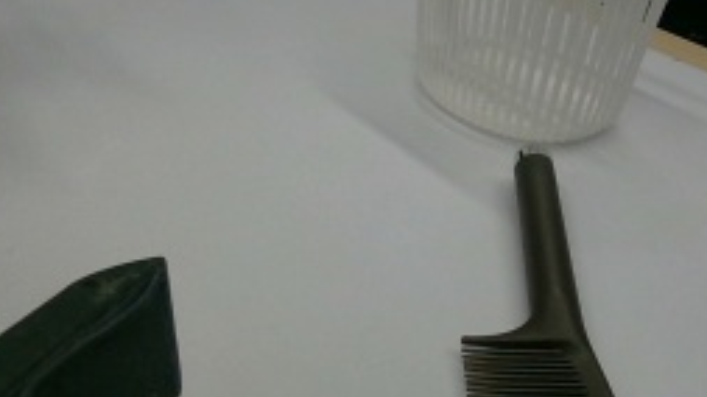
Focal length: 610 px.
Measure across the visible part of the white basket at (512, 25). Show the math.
Actual size: about 11.9 cm
Opposite edges: (420, 25), (652, 25)
Size in pixels = 652 - 420 = 232 px
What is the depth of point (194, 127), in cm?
32.0
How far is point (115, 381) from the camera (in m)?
0.068
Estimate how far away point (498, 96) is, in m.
0.314
